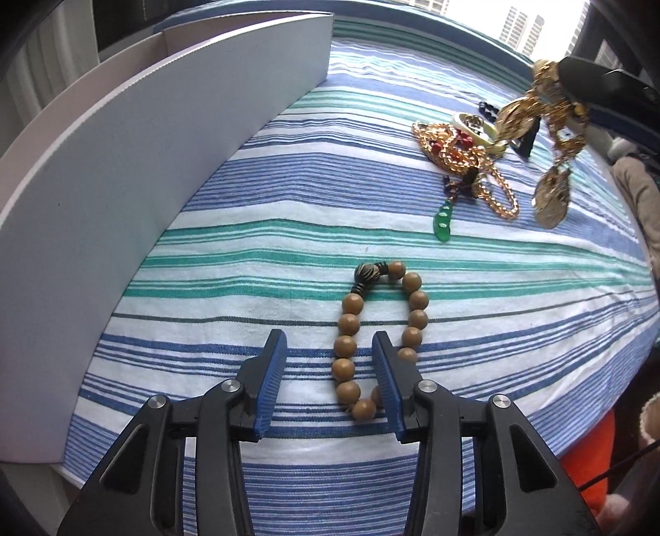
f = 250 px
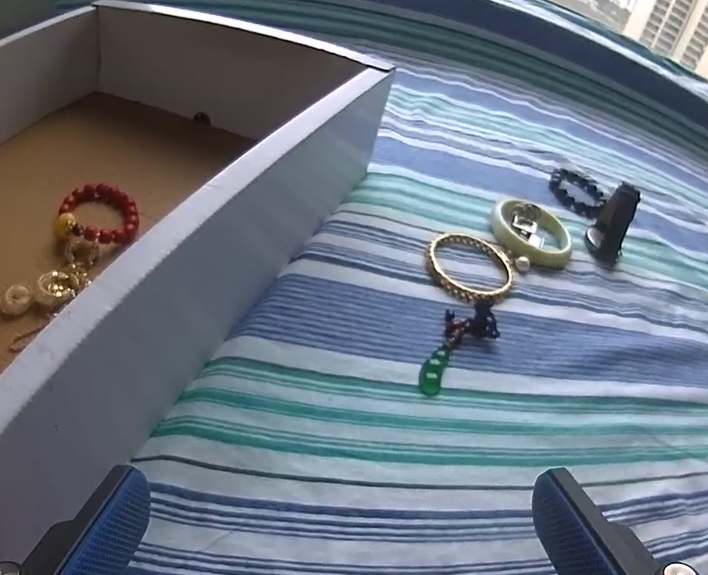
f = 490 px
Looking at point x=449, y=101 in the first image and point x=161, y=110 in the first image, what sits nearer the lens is point x=161, y=110 in the first image.
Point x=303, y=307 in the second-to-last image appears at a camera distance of thirteen centimetres.
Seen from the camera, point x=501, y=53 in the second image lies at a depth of sixty-six centimetres.
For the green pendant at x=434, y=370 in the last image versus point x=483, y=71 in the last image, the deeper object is point x=483, y=71 in the last image.
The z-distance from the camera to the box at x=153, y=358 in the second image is eighteen centimetres.
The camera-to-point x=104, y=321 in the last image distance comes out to fourteen centimetres.
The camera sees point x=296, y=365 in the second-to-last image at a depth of twelve centimetres.
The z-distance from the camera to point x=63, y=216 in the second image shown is twenty-seven centimetres.
